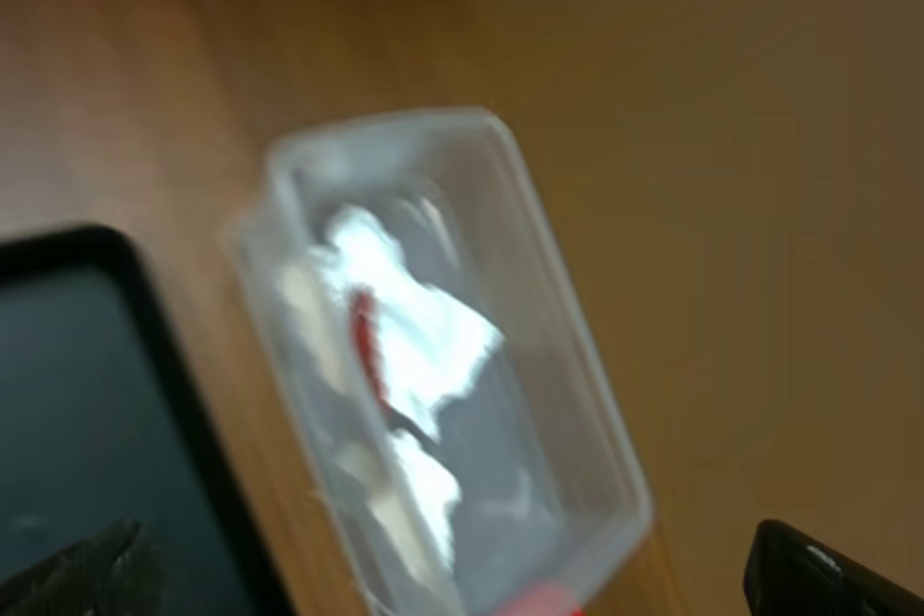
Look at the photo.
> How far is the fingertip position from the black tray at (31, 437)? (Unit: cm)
31
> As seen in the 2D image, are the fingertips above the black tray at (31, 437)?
no
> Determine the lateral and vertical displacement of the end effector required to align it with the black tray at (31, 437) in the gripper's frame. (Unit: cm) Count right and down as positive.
(-22, 12)
